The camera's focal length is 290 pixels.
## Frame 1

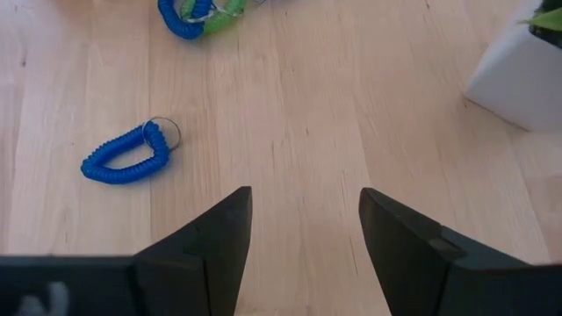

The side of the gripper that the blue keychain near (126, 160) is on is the left.
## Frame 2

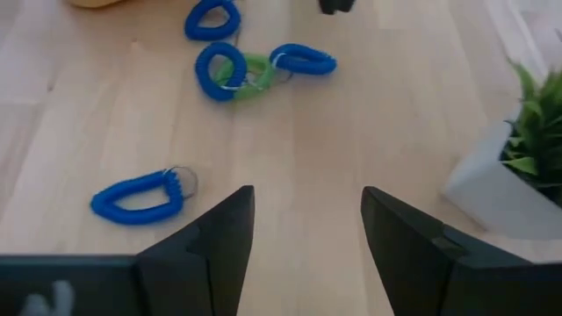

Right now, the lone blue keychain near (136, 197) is 13.6 centimeters from the gripper tips.
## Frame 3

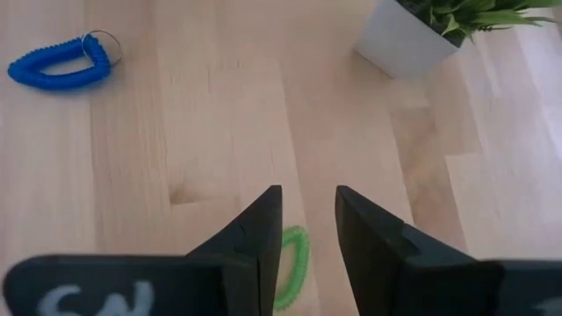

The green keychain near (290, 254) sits 11.0 centimeters from the gripper's fingertips.
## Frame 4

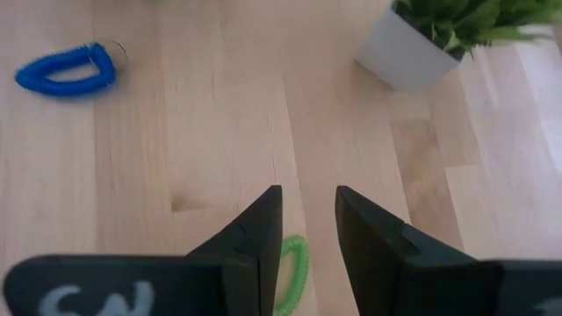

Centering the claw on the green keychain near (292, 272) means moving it 0.2 centimeters to the left and 9.4 centimeters down.
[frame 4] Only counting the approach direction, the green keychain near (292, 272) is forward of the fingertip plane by 6.8 centimeters.
